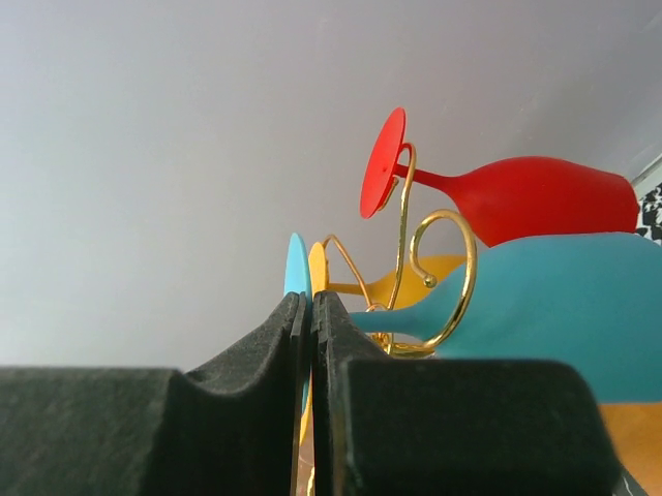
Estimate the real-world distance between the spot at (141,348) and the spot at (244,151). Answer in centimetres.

56

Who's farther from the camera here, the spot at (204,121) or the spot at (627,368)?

spot at (204,121)

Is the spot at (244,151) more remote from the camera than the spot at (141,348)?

No.

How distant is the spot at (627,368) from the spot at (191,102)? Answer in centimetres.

40

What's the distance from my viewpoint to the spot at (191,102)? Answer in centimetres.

40

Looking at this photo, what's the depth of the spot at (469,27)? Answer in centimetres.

35

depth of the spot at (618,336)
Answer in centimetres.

16

